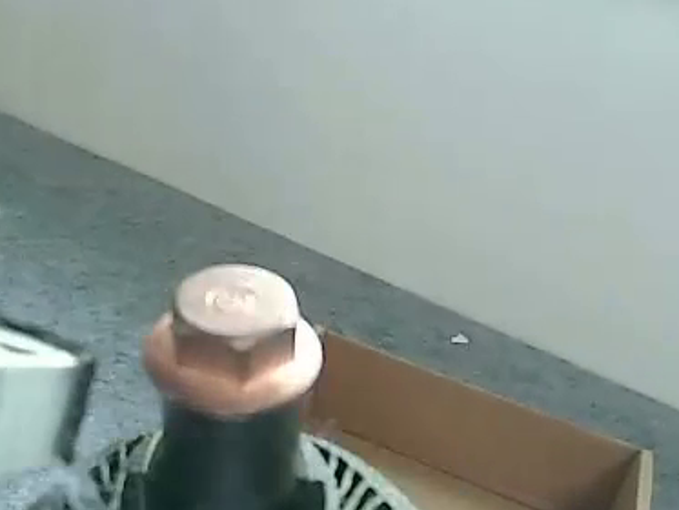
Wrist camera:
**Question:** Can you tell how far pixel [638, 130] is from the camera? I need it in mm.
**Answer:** 434

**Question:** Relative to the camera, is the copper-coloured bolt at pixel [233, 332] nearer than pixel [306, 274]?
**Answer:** yes

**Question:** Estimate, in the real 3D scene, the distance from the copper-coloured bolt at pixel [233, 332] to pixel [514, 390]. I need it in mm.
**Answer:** 380

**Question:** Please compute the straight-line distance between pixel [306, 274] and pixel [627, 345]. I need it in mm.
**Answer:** 195

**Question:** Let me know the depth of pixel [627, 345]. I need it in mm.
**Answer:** 470

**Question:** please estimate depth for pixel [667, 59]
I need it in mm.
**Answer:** 416

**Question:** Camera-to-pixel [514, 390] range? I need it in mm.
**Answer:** 451

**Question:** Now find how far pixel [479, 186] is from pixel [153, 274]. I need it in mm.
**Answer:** 202

